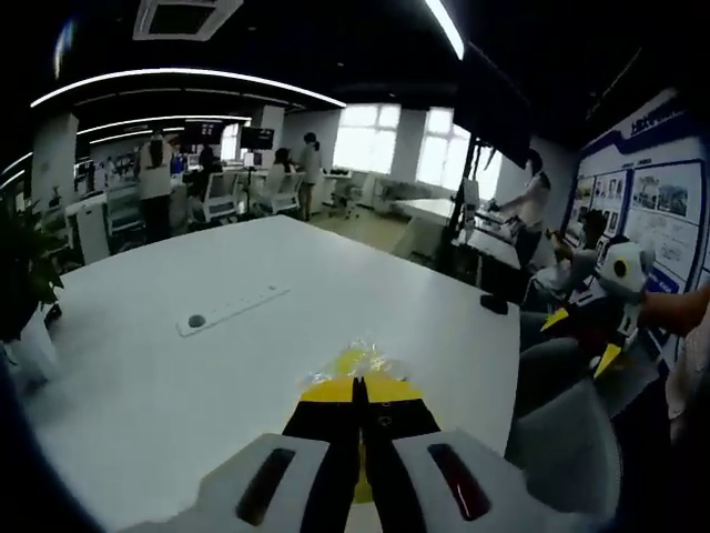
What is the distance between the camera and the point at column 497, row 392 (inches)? About 13.6 inches.
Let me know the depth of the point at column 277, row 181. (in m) About 2.745 meters.
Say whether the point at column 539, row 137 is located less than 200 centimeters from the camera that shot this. No.
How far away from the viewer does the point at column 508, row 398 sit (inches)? About 13.0 inches.
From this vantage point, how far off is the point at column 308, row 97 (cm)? About 486.2 centimeters.
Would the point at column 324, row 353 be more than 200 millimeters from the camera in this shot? Yes.
